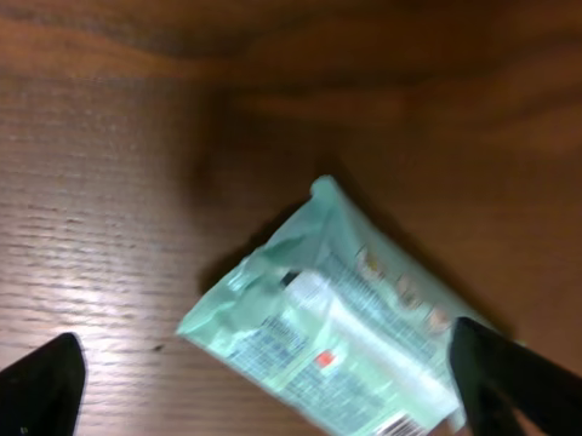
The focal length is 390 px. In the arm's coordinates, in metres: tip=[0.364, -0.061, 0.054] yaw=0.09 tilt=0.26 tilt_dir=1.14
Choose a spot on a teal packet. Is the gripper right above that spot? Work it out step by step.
Teal packet: at (326, 316)
Spot straight below the gripper: (239, 286)
Gap right in the image ≈ 0.030 m
Gap up in the image ≈ -0.010 m
Image right, in the arm's axes = (cos(yaw), sin(yaw)) = (cos(0.09), sin(0.09)) = (0.996, 0.090)
Image up, in the arm's axes = (-sin(yaw), cos(yaw)) = (-0.090, 0.996)
Move = gap right × image right + gap up × image up = 0.030 × (0.996, 0.090) + (-0.010) × (-0.090, 0.996) = (0.031, -0.007) m
Goal = tip + move = (0.364, -0.061) + (0.031, -0.007) = (0.395, -0.068) m
Length of the move = √(0.031² + (-0.007)²) = 0.032 m
Lined up (within 0.02 m)? 0.032 ≥ 0.02, so no
